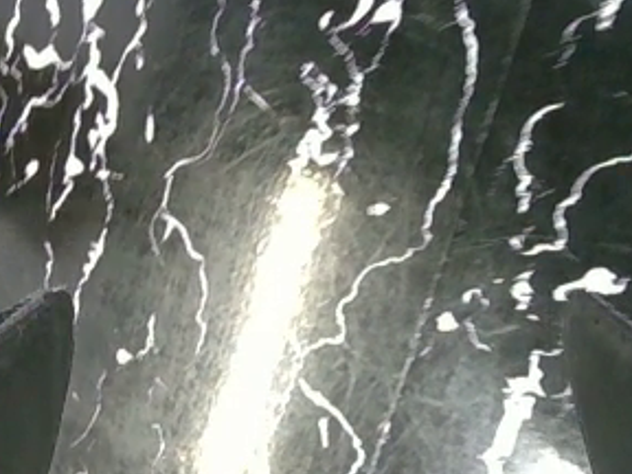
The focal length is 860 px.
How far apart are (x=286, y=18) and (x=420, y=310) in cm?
12.4

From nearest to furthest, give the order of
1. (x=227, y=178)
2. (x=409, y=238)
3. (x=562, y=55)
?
(x=562, y=55), (x=409, y=238), (x=227, y=178)

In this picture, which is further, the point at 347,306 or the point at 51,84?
the point at 51,84

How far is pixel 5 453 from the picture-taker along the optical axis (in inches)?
4.74

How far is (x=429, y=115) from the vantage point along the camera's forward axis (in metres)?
0.32

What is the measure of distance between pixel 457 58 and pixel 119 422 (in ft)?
0.66

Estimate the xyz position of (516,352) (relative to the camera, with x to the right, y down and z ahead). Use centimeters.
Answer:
(7.3, 4.1, 31.2)

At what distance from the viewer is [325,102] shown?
1.080 feet

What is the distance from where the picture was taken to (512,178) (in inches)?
12.15

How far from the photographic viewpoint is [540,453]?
12.22 inches

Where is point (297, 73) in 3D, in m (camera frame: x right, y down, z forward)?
(-0.007, -0.064, 0.332)

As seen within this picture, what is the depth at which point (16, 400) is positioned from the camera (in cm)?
12.4

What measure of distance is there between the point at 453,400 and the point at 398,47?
0.436 ft

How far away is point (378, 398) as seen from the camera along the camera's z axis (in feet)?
1.08

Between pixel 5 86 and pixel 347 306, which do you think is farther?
pixel 5 86

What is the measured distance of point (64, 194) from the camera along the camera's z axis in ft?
1.20

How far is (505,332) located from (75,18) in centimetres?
21.8

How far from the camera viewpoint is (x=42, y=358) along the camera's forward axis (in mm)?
136

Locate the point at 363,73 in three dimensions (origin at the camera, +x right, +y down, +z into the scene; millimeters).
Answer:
(18, -62, 324)

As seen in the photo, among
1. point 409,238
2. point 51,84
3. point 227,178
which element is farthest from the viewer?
point 51,84

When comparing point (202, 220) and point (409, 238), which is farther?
point (202, 220)

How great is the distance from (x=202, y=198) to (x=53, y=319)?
0.680 feet
